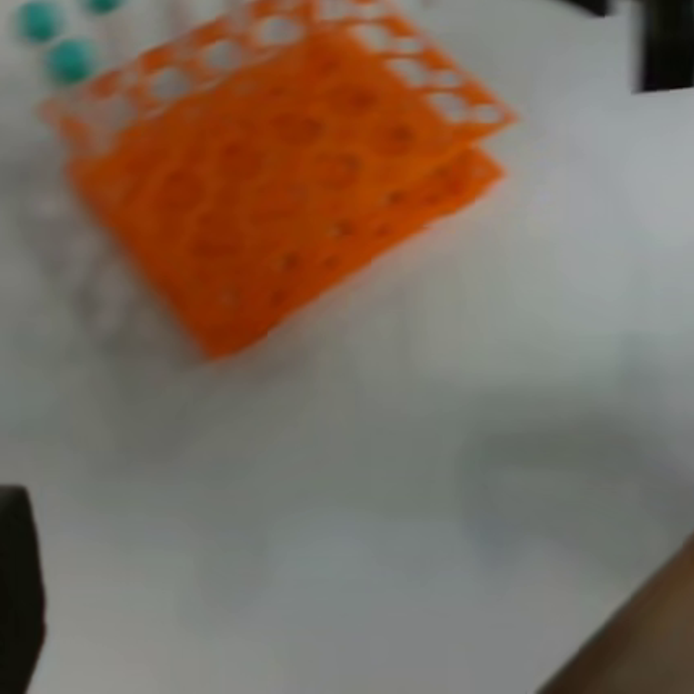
Q: Lateral shift needed to align the end effector with the test tube at (x=70, y=65)? No need to be exact.
A: To line the gripper up with the test tube at (x=70, y=65), it needs to move 6 inches to the left.
Q: How far away along the pointing direction is the test tube at (x=70, y=65) from the gripper fingertips? No need to be exact.
A: Projected onto the approach axis, the distance from the fingertips to the test tube at (x=70, y=65) comes to 16 inches.
